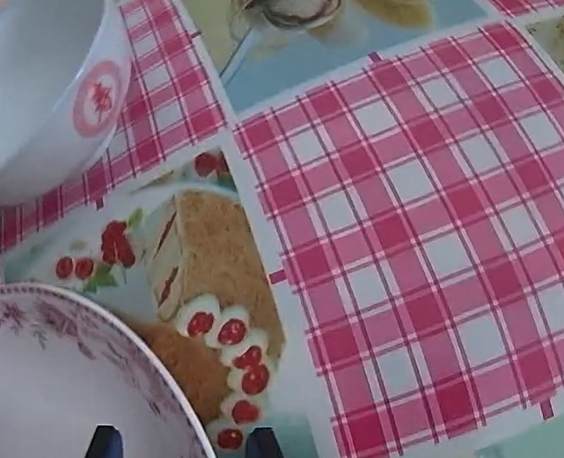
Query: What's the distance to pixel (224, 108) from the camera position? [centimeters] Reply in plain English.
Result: From where the picture was taken, pixel (224, 108) is about 17.2 cm away.
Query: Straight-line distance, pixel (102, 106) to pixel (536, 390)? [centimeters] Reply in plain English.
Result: The vector from pixel (102, 106) to pixel (536, 390) has a length of 16.0 cm.
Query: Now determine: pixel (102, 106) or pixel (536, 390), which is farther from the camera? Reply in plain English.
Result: Between pixel (102, 106) and pixel (536, 390), the object deeper in the scene is pixel (102, 106).
